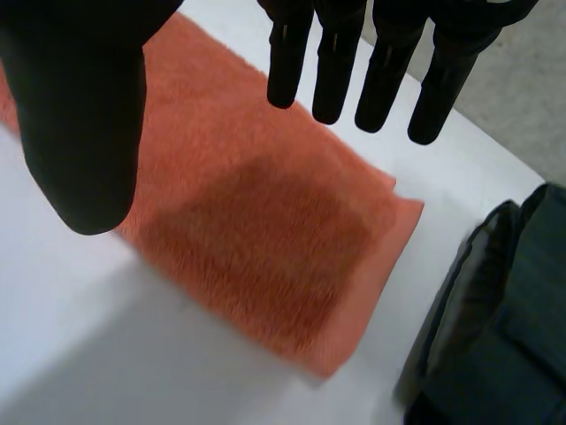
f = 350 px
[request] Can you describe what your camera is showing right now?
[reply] My dark gripper fingers are above an orange-red cloth lying on a white surface, with a dark object at the right and a grey area beyond the edge.
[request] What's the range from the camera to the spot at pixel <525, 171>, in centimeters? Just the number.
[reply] 55.1
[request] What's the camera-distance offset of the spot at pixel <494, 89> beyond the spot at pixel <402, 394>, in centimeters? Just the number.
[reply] 38.1
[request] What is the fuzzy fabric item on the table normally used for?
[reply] Wiping or drying things
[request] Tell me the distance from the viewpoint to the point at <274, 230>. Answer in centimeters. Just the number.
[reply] 20.7
